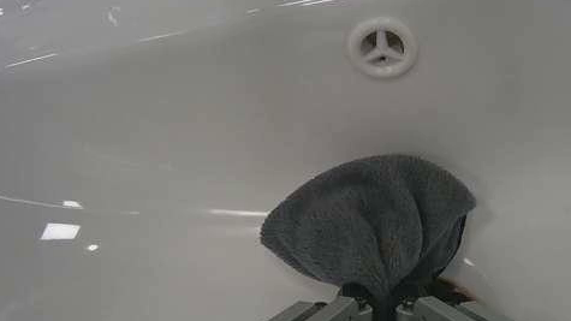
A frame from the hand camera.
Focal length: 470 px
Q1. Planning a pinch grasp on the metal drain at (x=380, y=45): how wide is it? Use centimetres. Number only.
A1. 2.9

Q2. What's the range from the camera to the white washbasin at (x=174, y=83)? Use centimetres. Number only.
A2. 22.3

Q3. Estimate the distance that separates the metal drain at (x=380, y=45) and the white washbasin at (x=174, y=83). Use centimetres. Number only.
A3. 10.0

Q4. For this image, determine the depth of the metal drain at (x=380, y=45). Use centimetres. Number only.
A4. 19.7

